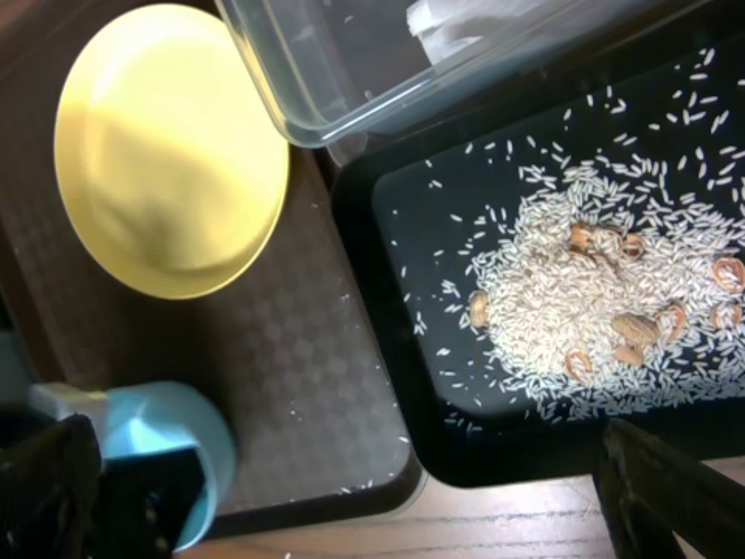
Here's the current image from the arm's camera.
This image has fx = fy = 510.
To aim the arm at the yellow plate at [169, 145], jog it 117 millimeters to the left and 11 millimeters up.
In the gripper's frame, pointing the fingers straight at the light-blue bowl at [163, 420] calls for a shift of 117 millimeters to the left and 151 millimeters down.
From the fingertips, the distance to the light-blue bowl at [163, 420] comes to 268 millimeters.
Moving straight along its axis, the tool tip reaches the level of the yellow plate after 275 millimeters.
